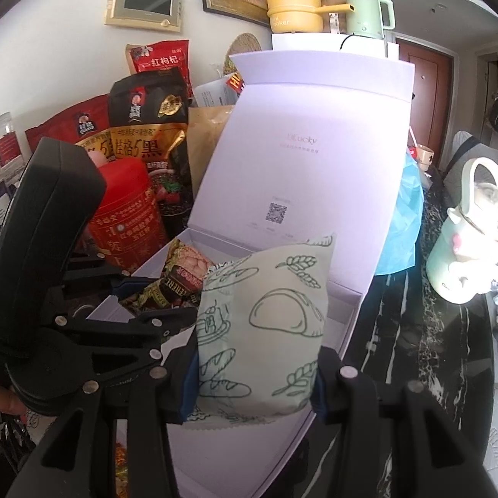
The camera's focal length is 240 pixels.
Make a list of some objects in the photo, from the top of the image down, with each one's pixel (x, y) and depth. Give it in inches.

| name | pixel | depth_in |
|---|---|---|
| brown snack packet | [207, 124] | 11.9 |
| lavender gift box | [313, 144] | 8.7 |
| blue plastic bag | [398, 254] | 10.5 |
| brown snack packet | [185, 269] | 7.0 |

